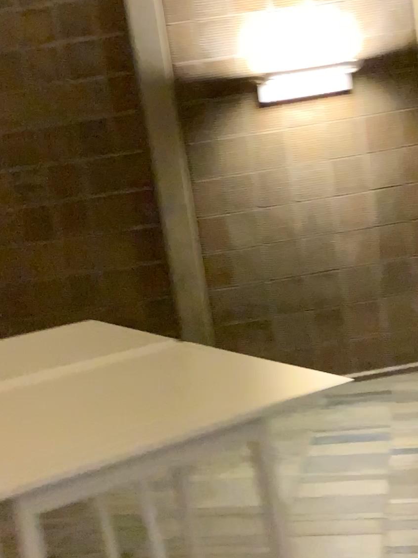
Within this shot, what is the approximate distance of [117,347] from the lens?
1661mm

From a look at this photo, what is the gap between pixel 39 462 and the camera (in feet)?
3.41

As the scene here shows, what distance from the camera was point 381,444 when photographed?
4.16m

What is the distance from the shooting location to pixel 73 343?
1.78 metres

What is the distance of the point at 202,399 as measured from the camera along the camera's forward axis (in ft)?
3.96

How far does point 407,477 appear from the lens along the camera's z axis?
3.66m

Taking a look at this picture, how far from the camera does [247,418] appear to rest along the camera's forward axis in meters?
1.13

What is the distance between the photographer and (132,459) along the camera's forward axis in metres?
1.06

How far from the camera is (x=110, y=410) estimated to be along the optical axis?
48.5 inches
